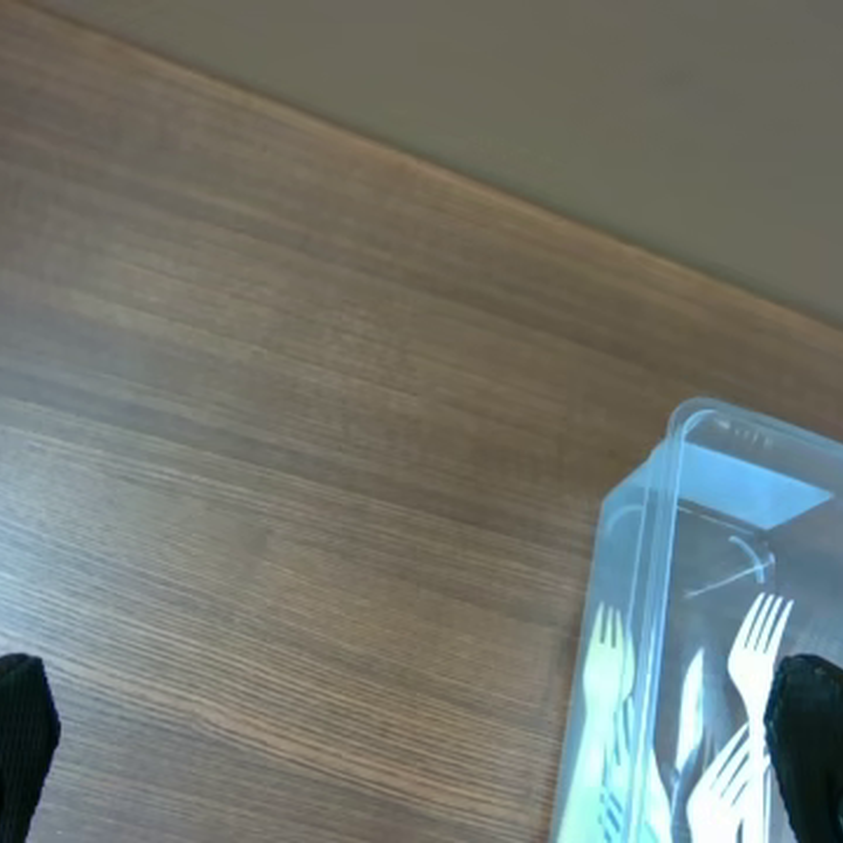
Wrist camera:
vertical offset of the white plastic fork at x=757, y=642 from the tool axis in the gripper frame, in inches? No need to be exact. Shift 9 inches down.
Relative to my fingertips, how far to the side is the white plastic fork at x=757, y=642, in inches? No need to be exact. Best guess: 7 inches to the right.
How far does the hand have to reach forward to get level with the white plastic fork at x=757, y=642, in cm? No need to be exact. Estimated 26 centimetres.
